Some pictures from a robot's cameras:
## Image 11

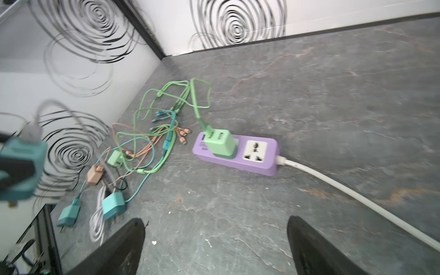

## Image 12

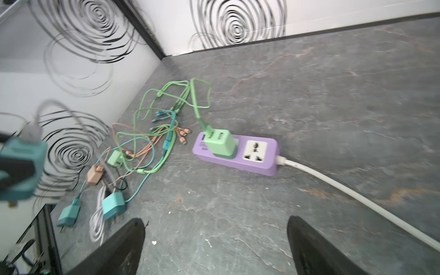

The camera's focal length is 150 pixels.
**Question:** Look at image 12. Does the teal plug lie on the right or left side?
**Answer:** left

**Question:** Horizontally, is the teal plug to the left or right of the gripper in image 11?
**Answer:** left

